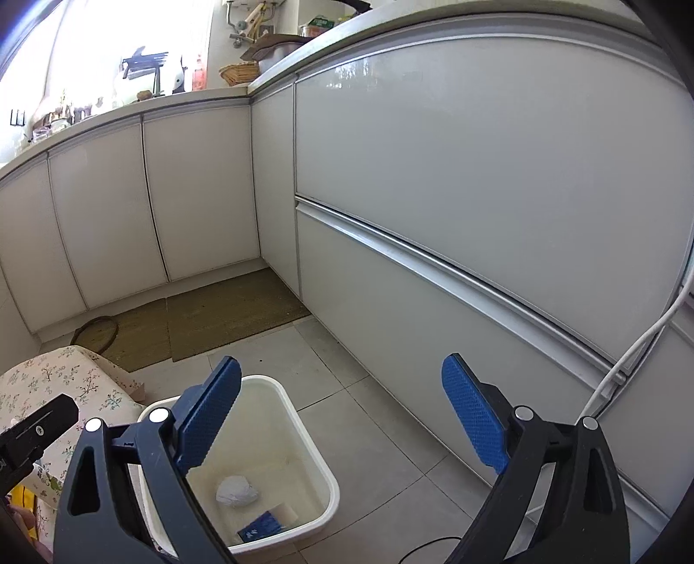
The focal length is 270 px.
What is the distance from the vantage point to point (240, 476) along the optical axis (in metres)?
0.379

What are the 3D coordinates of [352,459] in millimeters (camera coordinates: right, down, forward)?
(23, 358, 473)

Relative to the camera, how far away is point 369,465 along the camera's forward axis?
18.18 inches

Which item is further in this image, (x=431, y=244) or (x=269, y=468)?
(x=269, y=468)

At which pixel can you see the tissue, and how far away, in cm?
(236,490), 35.1 cm

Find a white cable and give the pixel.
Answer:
(635,345)

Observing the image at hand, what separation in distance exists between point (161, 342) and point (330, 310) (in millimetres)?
588

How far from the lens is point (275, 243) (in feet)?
2.840

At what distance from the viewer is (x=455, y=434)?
379mm

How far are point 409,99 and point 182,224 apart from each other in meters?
0.861

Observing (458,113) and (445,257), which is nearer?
(458,113)

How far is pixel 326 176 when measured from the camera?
50.0 centimetres

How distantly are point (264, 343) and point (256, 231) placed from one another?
18.67 inches

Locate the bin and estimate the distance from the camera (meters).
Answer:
(316,455), 0.250 meters

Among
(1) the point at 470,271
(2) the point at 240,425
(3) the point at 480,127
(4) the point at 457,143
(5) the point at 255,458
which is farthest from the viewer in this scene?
(5) the point at 255,458

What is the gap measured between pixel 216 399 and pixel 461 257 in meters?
0.299

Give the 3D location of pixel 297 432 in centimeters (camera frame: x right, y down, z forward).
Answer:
(-5.2, 17.1, 27.9)

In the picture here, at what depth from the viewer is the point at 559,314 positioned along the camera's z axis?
0.206 meters

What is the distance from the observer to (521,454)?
4.8 cm

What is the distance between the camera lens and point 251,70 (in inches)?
27.83
